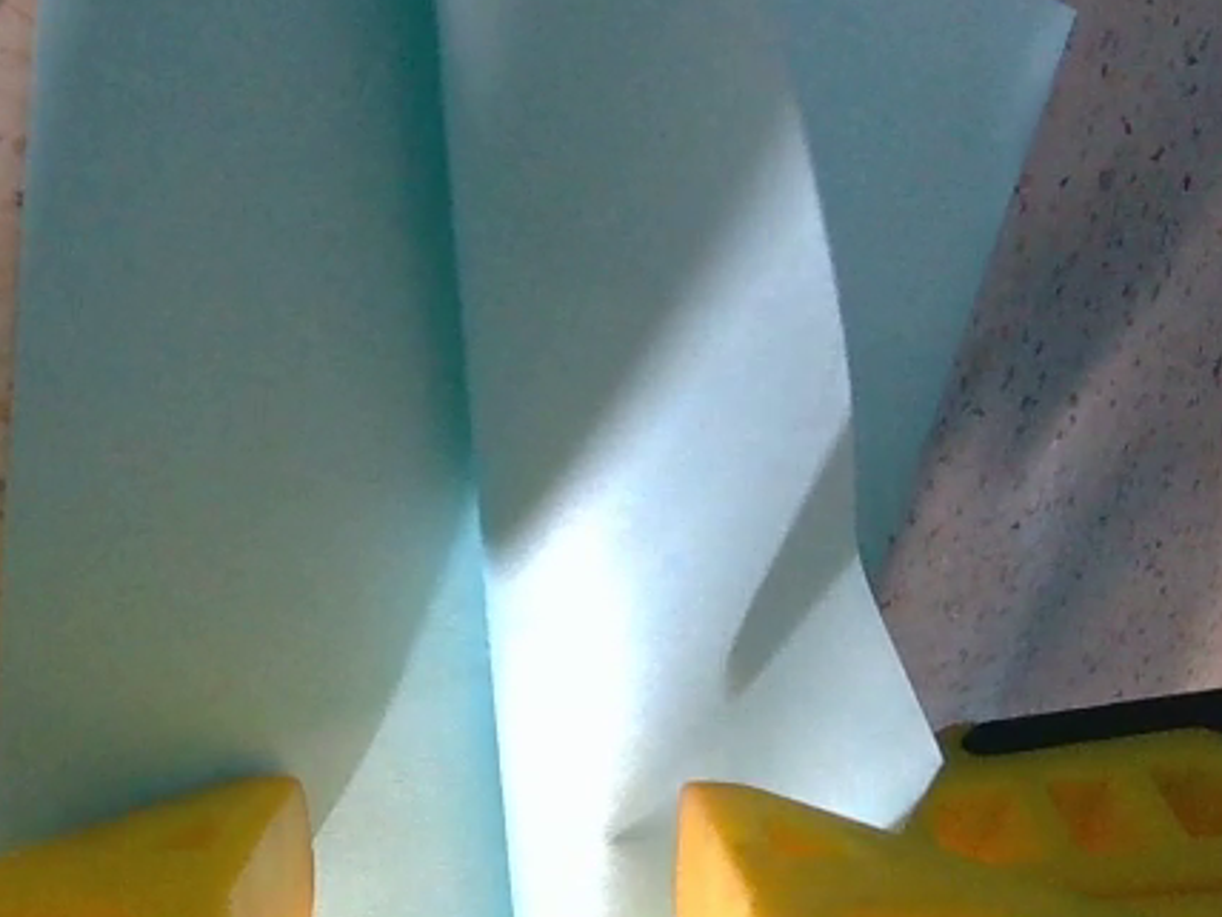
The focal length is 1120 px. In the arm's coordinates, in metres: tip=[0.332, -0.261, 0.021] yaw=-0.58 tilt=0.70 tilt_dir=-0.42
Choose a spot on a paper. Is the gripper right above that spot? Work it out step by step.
Paper: pixel (252, 578)
Going straight down, the gripper lands at: (424, 788)
Error right in the picture ~ -0.015 m
Error up in the picture ~ 0.026 m
Picture right, in the arm's axes = (cos(yaw), sin(yaw)) = (cos(-0.58), sin(-0.58)) = (0.836, -0.548)
Picture up, in the arm's axes = (-sin(yaw), cos(yaw)) = (0.548, 0.836)
Move = error right * picture right + error up * picture up = -0.015 * (0.836, -0.548) + 0.026 * (0.548, 0.836) = (0.002, 0.030) m
Goal = tip + move = (0.332, -0.261) + (0.002, 0.030) = (0.334, -0.231) m
Length of the move = sqrt(0.002**2 + 0.030**2) = 0.030 m
Lined up (within 0.02 m)? 0.030 >= 0.02, so no
